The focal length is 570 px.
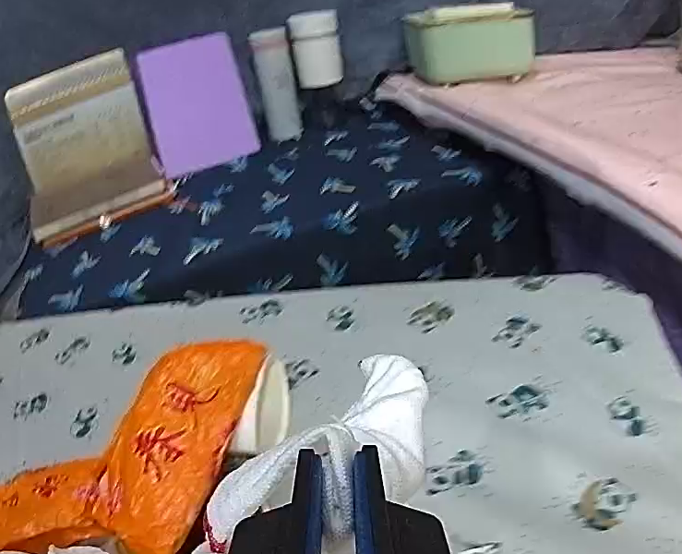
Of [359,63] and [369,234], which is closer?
[369,234]

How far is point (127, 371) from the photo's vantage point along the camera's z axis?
0.44 metres

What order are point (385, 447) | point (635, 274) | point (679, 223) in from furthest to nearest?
point (635, 274) → point (679, 223) → point (385, 447)

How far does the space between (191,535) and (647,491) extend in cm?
25.2

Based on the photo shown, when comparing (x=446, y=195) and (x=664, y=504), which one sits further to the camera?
(x=446, y=195)

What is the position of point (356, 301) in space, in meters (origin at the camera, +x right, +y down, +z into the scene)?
(0.013, 0.020, 0.466)

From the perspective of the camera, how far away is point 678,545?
0.779 feet

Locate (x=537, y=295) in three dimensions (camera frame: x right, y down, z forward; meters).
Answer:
(0.157, 0.013, 0.440)

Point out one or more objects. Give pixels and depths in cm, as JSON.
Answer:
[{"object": "green box", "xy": [471, 42], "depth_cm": 80.5}, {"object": "orange bag", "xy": [171, 446], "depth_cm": 29.7}, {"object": "purple card", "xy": [194, 102], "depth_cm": 88.4}, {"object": "white glove", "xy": [397, 414], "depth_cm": 13.9}]

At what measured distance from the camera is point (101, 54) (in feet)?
2.70

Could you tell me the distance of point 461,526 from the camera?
277mm

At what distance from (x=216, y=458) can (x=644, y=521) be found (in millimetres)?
236

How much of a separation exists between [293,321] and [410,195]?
312 millimetres

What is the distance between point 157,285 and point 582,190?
1.523 ft

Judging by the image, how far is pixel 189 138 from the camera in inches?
34.70

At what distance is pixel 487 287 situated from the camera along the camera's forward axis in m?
0.46

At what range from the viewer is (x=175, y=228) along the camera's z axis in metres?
0.72

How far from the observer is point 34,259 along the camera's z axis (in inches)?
28.35
